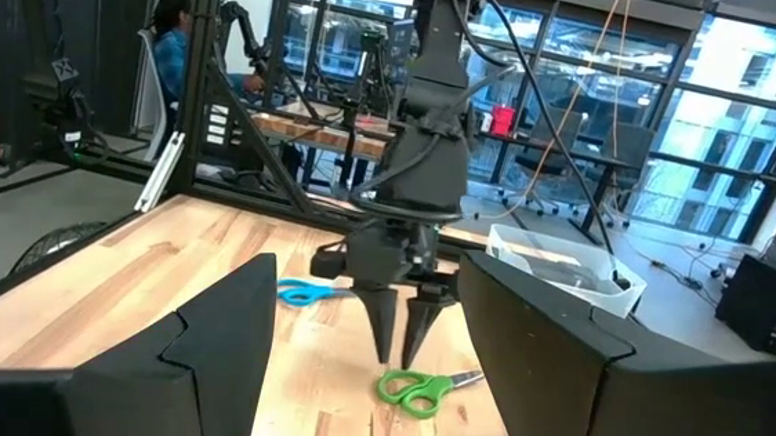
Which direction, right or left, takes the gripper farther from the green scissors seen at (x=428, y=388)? left
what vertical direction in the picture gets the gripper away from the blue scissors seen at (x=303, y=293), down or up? up
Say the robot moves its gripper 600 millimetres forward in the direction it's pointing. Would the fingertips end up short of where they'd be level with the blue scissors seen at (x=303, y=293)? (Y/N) N
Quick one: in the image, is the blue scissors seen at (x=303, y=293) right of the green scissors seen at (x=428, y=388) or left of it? left
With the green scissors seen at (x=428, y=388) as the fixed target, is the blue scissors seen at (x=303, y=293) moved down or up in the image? down
